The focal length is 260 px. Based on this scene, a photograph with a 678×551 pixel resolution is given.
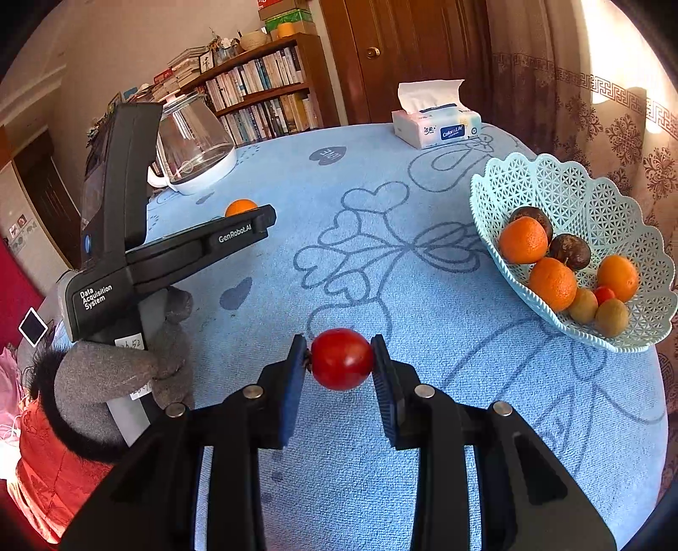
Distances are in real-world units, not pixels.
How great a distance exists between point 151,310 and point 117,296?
0.166ft

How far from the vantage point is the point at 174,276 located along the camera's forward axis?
0.332 ft

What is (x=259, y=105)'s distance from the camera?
1124mm

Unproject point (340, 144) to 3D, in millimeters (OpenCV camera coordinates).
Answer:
(7, -230, 410)

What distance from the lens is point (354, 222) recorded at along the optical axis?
0.831 ft

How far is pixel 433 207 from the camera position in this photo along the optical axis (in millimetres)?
246

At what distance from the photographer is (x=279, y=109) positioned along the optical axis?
112.3 centimetres

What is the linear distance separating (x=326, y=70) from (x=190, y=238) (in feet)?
4.575

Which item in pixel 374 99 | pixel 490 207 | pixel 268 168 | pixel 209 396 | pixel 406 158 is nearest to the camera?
pixel 209 396

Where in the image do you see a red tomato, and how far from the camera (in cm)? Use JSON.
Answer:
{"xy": [342, 358], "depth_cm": 10.8}

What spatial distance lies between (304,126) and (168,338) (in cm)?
130.4

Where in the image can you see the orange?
(240, 208)

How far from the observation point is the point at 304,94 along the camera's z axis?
1018mm

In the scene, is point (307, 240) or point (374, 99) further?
point (374, 99)

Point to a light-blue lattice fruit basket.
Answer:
(563, 182)

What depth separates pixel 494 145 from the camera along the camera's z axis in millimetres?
316

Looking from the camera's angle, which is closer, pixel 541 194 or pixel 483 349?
pixel 483 349

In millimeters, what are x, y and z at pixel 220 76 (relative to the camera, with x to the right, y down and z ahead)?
(-643, -1110, 1010)

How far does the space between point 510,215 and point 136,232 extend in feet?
0.905

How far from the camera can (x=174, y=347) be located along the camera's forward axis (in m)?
0.129
